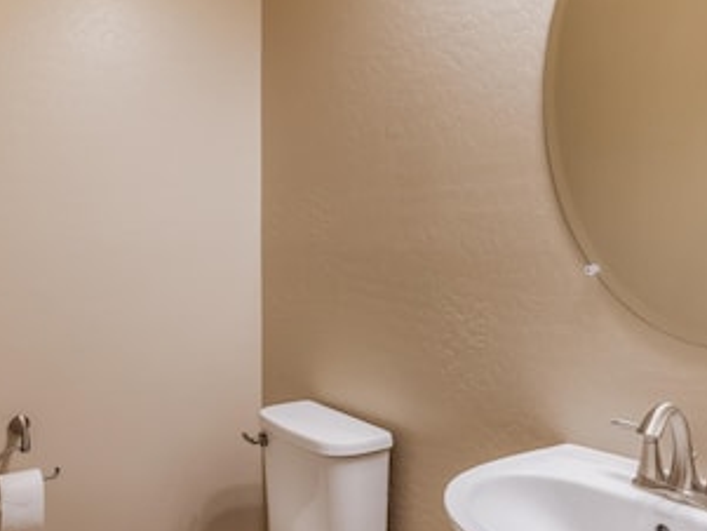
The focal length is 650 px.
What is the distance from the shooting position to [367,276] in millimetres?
1716

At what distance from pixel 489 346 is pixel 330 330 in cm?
49

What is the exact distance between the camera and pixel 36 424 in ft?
5.16

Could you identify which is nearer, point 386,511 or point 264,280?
point 386,511

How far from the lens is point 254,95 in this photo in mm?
2017

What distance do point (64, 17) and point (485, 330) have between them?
4.23ft

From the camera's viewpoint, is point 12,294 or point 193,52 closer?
point 12,294

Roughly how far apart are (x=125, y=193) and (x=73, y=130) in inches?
8.8

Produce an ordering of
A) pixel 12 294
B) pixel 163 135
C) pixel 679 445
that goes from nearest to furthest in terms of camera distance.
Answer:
pixel 679 445 → pixel 12 294 → pixel 163 135

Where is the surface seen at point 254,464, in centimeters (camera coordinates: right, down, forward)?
(-33, 63, 207)

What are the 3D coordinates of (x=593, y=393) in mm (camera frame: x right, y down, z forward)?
(411, 231, 1331)

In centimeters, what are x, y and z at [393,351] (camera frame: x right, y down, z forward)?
(8, 21, 165)

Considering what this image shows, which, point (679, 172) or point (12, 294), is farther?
point (12, 294)

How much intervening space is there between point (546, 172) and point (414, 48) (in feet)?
1.47

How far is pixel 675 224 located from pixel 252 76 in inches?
49.1

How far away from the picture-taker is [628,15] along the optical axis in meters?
1.29

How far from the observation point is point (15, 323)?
1528 millimetres

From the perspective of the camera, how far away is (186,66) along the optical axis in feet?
6.05

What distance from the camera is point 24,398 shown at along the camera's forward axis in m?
1.55

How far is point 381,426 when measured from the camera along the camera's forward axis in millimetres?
1692

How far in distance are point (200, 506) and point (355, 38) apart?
1416 millimetres

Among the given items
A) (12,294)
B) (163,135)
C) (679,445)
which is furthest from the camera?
(163,135)

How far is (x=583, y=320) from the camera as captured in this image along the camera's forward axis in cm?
134
